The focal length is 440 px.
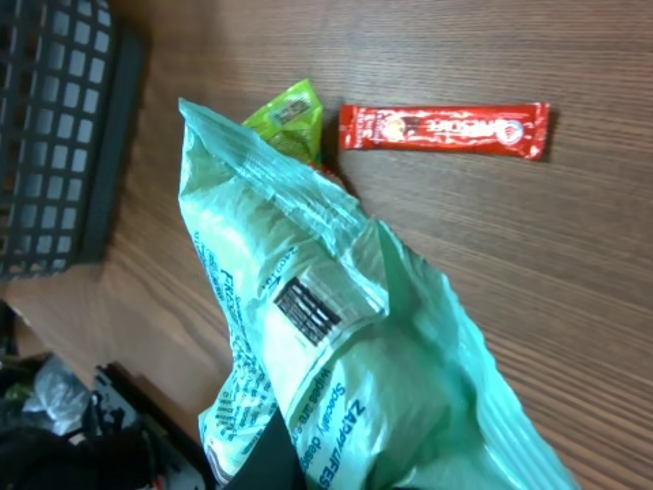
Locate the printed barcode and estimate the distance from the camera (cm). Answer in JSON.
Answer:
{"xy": [310, 312], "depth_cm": 7.8}

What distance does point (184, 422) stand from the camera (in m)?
0.47

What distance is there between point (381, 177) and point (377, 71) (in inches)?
3.34

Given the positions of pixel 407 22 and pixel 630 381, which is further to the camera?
pixel 407 22

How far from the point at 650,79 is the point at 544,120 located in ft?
0.18

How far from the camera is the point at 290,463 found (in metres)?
0.06

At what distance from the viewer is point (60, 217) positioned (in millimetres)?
542

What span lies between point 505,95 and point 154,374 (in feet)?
1.51

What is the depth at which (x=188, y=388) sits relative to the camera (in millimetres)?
472

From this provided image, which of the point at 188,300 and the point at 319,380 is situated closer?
the point at 319,380

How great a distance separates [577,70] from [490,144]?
0.211ft

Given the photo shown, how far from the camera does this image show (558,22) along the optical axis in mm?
262

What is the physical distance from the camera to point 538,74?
26.8 centimetres

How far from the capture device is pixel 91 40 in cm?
51.1

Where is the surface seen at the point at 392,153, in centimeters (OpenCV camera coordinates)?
(5.0, -6.9, 33.1)

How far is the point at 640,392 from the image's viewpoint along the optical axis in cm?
22.8

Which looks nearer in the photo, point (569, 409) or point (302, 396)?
point (302, 396)

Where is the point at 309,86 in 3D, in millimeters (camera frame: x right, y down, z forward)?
(-13, -125, 349)
